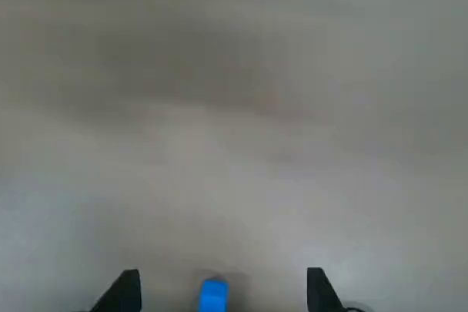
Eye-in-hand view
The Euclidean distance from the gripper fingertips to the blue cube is 70 mm.
